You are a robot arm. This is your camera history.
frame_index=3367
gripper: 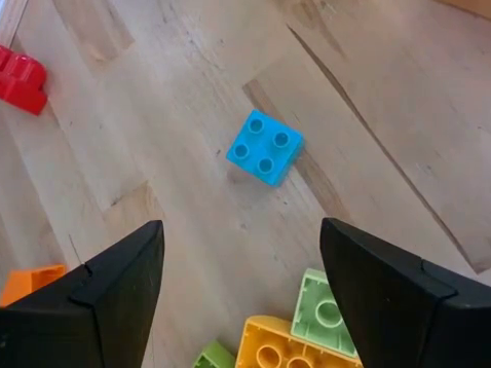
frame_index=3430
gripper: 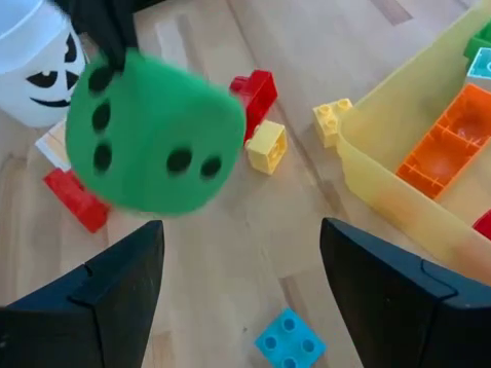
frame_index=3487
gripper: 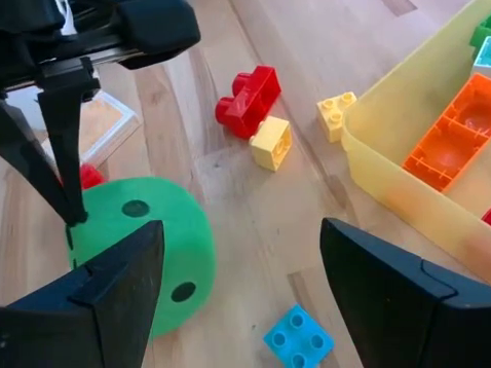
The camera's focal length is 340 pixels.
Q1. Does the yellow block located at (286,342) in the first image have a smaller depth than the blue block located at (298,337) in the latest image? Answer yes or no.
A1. yes

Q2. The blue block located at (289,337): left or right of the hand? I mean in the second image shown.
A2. right

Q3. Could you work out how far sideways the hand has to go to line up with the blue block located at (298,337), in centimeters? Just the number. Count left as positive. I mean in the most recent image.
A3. -4.0

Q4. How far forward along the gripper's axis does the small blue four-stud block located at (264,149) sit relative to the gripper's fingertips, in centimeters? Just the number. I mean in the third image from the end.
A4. 8.2

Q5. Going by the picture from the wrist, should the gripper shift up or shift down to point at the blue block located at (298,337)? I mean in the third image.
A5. down

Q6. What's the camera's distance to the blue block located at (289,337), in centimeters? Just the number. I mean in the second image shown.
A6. 20.7

